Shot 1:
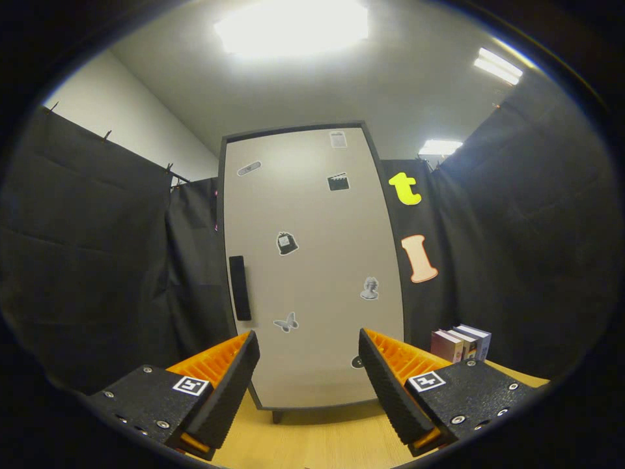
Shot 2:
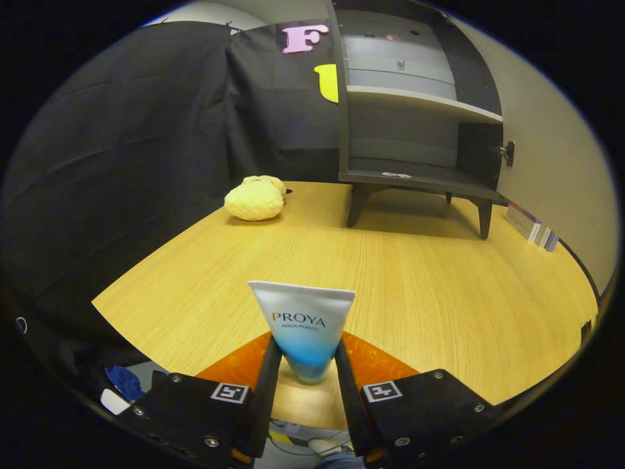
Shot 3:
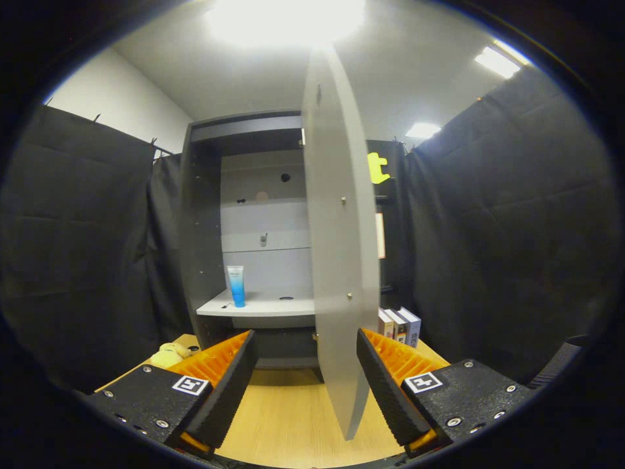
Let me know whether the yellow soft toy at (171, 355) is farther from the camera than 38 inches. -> no
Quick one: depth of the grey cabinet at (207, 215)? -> approximately 26.4 inches
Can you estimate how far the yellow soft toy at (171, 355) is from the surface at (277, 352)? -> approximately 15.7 inches
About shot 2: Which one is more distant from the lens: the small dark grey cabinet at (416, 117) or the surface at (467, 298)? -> the small dark grey cabinet at (416, 117)
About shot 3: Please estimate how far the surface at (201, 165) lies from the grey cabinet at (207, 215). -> approximately 8.1 inches
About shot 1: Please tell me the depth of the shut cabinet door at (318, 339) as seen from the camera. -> approximately 14.7 inches
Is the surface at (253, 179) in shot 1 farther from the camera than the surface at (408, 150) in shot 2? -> no
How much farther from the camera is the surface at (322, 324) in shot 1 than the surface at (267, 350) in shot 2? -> 10.9 inches
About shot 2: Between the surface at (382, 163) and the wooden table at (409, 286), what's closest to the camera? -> the wooden table at (409, 286)
